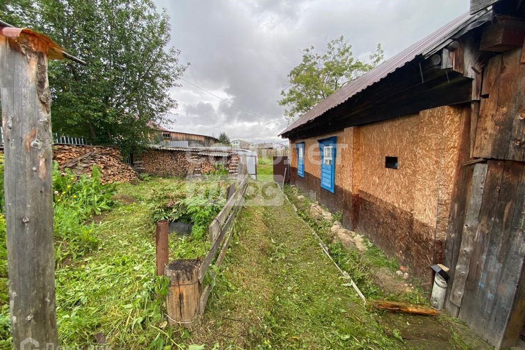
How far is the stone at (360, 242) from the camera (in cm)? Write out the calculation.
Edges: (356, 234), (364, 251)
Physical size: about 38.2 cm
Apparent size = sqrt((364 - 356)^2 + (251 - 234)^2) = 19 px
Focal length: about 200 px
Depth = focal length * physical size / apparent size = 200 * 38.2 / 19 = 402.1 cm
